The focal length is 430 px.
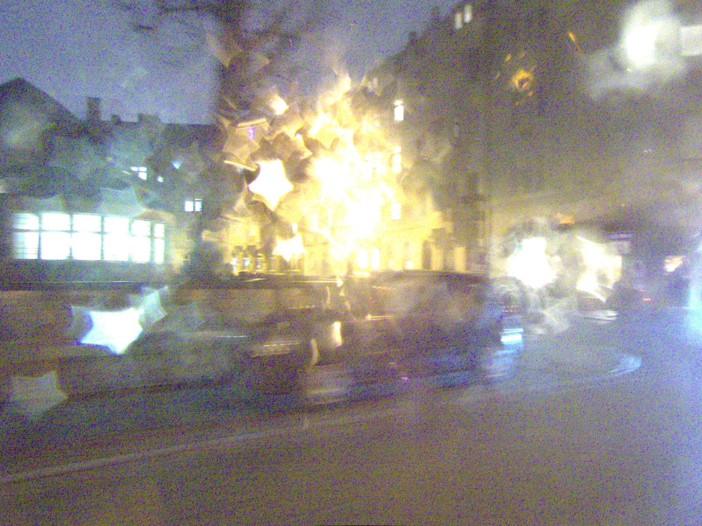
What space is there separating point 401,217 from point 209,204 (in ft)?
71.2

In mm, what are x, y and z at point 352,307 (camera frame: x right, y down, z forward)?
(18, 468, 4748)

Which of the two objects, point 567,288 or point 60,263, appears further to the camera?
point 60,263

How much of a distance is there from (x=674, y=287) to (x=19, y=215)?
30.6m

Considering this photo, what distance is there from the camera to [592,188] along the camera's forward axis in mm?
18822

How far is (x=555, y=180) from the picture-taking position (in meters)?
20.4

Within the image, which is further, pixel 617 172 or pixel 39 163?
pixel 39 163

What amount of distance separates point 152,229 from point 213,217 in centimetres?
1697

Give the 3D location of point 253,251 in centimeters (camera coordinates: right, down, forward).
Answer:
(-1185, -134, 5323)

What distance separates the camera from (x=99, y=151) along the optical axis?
37.5 meters

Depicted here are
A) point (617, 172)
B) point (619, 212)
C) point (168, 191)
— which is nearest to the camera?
point (619, 212)

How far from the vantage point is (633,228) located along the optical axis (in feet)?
49.4

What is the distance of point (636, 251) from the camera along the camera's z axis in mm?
15079

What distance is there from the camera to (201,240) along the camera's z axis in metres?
11.7

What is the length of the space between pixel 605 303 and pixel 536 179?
813cm

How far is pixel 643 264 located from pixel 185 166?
54435 mm

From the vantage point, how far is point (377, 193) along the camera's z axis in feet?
114

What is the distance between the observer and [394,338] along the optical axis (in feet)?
16.1

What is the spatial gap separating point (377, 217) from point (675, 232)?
25990 millimetres

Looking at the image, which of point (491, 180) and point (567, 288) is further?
point (491, 180)

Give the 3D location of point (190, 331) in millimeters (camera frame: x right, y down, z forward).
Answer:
(-2720, 1118, 7393)

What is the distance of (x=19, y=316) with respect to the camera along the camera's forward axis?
633 centimetres

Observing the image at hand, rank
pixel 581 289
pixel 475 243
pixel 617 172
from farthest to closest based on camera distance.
pixel 581 289, pixel 617 172, pixel 475 243
